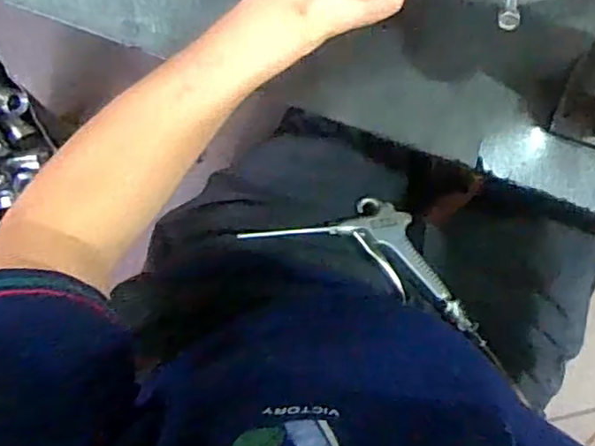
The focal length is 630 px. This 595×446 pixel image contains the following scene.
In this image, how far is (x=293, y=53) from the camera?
0.397 metres

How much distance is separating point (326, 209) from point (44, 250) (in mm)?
328

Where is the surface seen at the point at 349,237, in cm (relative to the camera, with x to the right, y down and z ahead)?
(5.2, 1.4, 59.6)

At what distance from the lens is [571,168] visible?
1.562 ft

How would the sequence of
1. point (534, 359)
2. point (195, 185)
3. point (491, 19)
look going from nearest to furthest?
point (491, 19), point (534, 359), point (195, 185)

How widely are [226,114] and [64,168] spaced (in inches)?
3.88

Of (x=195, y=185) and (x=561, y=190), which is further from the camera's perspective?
(x=195, y=185)

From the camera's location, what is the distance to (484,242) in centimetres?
60.1

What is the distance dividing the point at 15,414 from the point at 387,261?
0.400 metres

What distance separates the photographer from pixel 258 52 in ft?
1.286

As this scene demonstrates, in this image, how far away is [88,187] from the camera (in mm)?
357

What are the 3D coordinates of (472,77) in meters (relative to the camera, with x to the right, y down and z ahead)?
(0.134, -0.110, 0.467)

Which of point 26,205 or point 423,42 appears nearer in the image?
point 26,205

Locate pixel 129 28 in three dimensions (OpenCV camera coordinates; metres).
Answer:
(-0.115, -0.136, 0.471)

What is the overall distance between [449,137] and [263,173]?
8.23 inches

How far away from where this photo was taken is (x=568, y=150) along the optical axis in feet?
1.555

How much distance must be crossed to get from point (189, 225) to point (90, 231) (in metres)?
0.259

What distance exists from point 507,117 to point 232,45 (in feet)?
0.713

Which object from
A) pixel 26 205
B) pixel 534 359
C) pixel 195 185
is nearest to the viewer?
pixel 26 205

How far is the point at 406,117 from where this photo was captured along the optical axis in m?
0.479

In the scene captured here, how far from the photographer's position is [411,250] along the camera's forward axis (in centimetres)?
60.5

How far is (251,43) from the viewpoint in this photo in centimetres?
39.1

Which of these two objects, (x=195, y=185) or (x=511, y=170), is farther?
(x=195, y=185)
